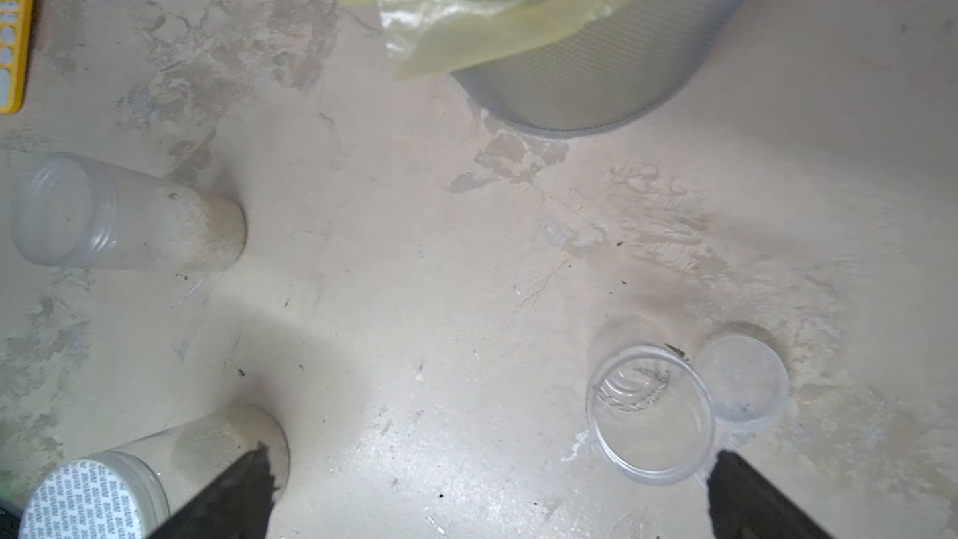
To point right at the lid seen at (89, 515), I need to shift 8.6 inches to the left and 5.9 inches down.
Along the gripper's pointing direction, the lid seen at (89, 515) lies ahead of the fingertips by 3.5 inches.
